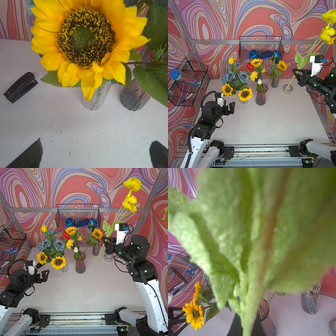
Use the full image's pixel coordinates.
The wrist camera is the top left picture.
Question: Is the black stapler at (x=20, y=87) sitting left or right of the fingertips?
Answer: left

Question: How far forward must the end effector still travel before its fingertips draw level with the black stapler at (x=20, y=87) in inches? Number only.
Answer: 9.7

